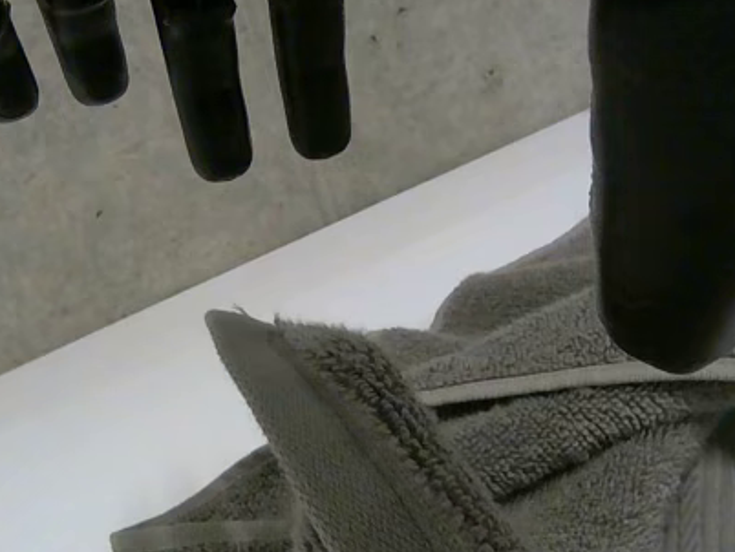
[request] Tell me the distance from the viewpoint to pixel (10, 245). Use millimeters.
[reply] 623 millimetres
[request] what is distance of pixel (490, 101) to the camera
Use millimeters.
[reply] 775 millimetres
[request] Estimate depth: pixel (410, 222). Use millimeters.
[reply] 636 millimetres
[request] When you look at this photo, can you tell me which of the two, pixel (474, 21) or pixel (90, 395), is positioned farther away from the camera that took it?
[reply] Pixel (474, 21)
